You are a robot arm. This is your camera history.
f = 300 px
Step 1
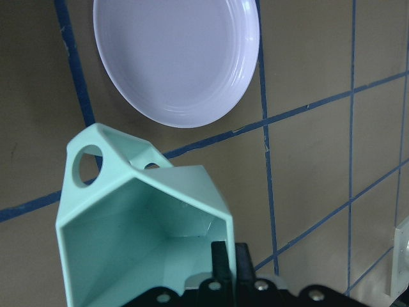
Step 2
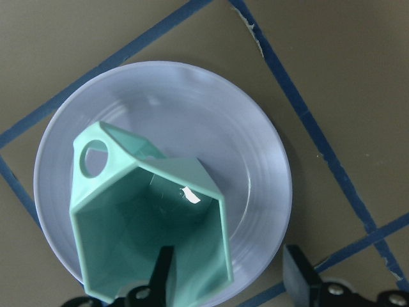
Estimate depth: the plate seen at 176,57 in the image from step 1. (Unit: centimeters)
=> roughly 33.5 cm
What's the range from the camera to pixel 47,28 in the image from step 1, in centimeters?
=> roughly 26.1 cm
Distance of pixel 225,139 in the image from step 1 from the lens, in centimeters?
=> roughly 41.2 cm
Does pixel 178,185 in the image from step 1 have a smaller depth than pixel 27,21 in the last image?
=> yes
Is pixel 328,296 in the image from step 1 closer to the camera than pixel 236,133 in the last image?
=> yes
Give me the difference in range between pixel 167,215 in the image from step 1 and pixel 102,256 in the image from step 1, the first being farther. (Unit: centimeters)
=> roughly 5.8 cm
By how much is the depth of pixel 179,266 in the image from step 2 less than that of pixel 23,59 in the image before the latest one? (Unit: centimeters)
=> 5.8 cm
